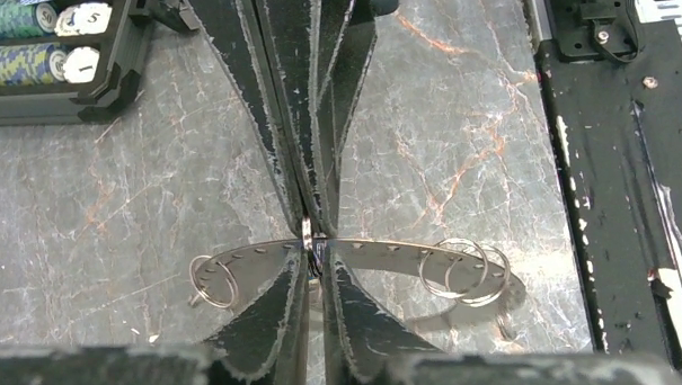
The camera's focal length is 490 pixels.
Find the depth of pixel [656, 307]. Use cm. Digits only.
35.4
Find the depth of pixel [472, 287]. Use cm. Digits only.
37.0
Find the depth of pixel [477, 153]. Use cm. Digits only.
41.1
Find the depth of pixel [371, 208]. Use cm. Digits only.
40.3
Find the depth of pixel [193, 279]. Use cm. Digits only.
39.6
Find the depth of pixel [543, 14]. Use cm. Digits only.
45.2
